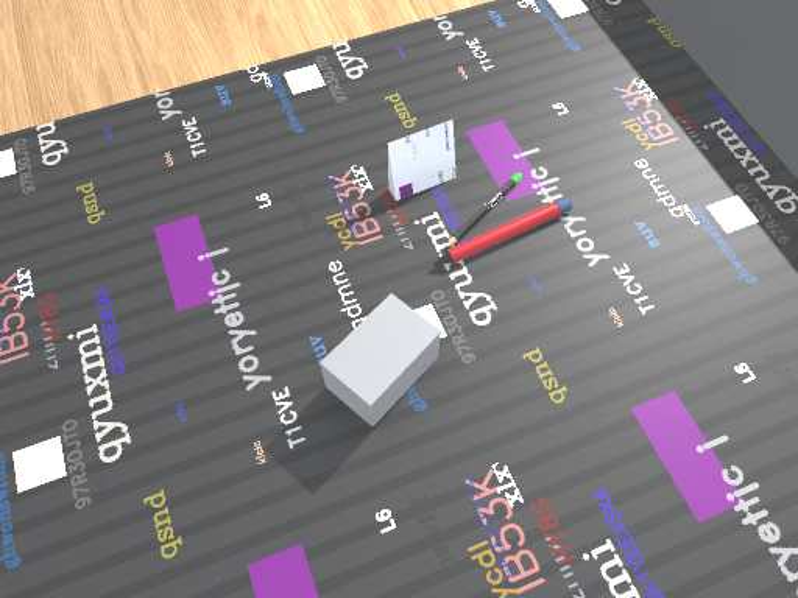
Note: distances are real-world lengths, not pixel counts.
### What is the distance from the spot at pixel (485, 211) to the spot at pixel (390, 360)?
195 mm.

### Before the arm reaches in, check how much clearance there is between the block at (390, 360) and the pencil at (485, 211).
85 mm.

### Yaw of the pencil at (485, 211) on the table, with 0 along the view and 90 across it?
42 degrees.

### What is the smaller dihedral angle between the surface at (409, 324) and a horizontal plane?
0 degrees.

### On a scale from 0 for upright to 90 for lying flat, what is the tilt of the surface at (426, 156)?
14 degrees.

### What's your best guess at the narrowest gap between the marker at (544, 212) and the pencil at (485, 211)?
5 mm.

